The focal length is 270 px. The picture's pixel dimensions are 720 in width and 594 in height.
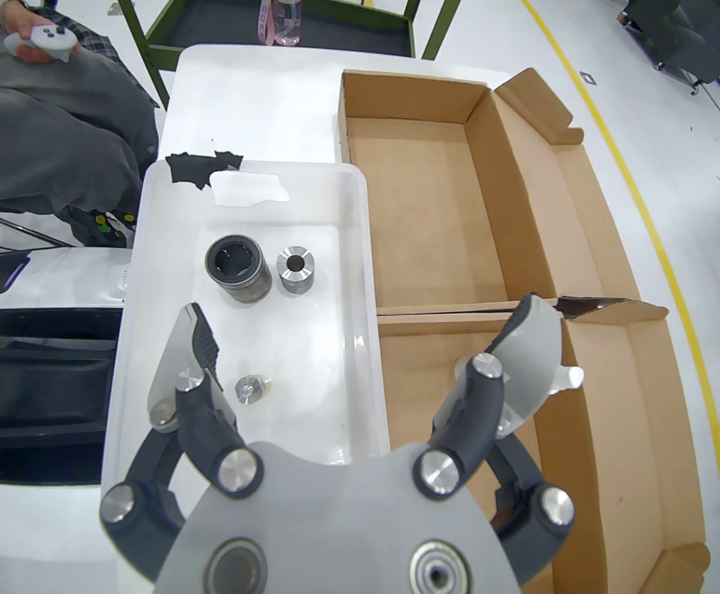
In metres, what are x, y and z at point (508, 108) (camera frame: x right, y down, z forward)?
(0.235, -0.265, 0.380)

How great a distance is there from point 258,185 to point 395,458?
0.272 meters

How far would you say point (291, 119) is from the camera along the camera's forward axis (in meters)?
0.390

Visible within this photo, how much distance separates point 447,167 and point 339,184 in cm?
20.9

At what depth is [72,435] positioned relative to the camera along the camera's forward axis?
1.597 ft

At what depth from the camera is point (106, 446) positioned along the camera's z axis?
173 millimetres

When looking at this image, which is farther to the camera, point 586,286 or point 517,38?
point 517,38

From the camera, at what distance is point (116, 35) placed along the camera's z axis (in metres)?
1.166

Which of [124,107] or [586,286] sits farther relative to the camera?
[124,107]

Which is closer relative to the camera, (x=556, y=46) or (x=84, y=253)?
(x=84, y=253)

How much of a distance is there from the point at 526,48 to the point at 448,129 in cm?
199.1

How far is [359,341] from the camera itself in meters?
0.254

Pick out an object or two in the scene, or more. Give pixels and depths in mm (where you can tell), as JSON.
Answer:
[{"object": "bright steel bushing", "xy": [295, 270], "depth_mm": 292}, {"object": "dark grooved cylindrical bearing", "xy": [237, 268]}]

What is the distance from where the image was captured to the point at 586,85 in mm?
1583

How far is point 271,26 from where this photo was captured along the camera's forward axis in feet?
2.145

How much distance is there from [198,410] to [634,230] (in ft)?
6.362

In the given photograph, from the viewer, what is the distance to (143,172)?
611 mm

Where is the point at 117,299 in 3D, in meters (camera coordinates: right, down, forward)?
(-0.448, 0.025, 0.501)
